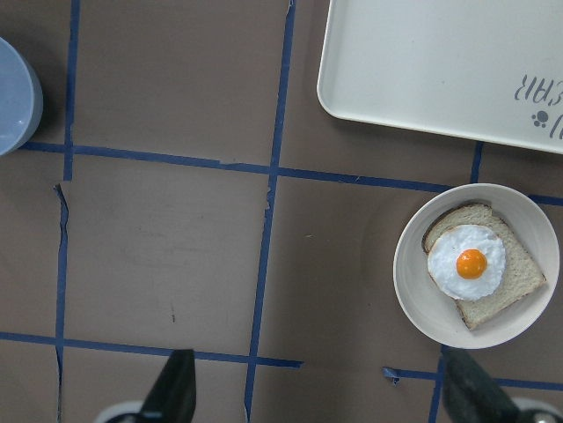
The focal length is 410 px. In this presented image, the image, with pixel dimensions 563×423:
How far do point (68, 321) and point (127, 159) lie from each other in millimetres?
215

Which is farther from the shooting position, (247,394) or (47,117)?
(247,394)

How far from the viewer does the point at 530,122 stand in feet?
1.586

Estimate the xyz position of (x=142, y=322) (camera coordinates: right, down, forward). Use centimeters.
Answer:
(-17.8, 13.8, 50.5)

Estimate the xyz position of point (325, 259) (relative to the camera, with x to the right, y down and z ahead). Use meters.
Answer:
(0.050, 0.060, 0.500)

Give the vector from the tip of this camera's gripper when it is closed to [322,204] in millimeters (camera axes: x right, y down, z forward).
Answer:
(33, -66, 331)

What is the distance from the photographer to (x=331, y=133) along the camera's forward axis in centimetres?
48.0

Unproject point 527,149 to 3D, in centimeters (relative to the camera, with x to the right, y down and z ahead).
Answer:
(29.1, -7.4, 48.8)

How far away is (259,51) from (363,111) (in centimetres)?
13.9

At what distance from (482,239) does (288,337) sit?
0.262 meters

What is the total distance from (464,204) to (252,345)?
0.311 m

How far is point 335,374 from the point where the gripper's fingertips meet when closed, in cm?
39.3

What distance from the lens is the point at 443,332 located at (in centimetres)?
49.6

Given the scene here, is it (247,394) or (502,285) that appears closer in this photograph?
(502,285)

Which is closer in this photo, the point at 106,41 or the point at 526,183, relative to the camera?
the point at 106,41

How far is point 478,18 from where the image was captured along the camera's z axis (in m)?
0.467

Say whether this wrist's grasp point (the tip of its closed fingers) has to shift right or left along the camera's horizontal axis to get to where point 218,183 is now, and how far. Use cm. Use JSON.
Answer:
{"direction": "left", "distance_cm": 9.2}

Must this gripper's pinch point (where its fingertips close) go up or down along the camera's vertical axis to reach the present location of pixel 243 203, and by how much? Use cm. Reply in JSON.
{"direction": "up", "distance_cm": 6.8}

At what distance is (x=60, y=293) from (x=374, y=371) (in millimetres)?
404

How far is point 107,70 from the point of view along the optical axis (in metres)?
0.466

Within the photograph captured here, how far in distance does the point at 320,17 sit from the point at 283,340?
38.9cm

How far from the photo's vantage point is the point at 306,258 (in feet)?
1.638

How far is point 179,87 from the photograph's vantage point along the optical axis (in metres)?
0.470

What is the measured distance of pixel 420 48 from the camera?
469 millimetres

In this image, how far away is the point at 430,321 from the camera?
0.497m
